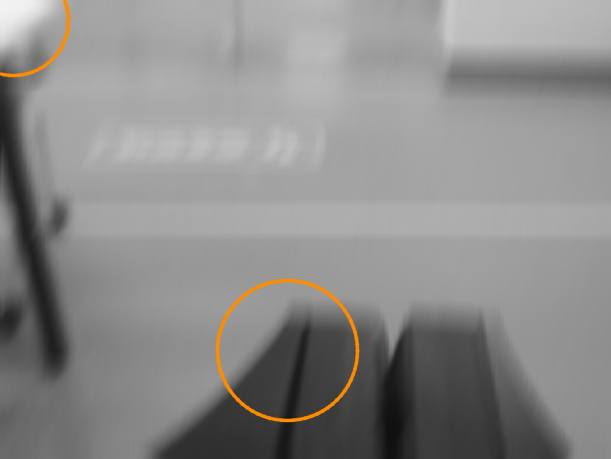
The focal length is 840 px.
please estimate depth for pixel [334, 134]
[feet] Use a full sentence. Pixel [334, 134] appears at a camera distance of 10 feet.
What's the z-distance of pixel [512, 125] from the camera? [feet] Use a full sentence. Measured from the camera, pixel [512, 125] is 10 feet away.
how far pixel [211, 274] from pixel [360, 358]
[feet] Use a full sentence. A string stretched from pixel [211, 274] to pixel [360, 358] would measure 7 feet.
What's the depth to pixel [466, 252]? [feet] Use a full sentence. The depth of pixel [466, 252] is 7 feet.
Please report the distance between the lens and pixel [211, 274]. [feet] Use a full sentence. The distance between the camera and pixel [211, 274] comes out to 7 feet.
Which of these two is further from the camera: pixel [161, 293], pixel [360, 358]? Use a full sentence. Between pixel [161, 293] and pixel [360, 358], the one lying at greater depth is pixel [161, 293].
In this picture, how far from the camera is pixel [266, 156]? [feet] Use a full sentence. From the lens, pixel [266, 156] is about 10 feet away.
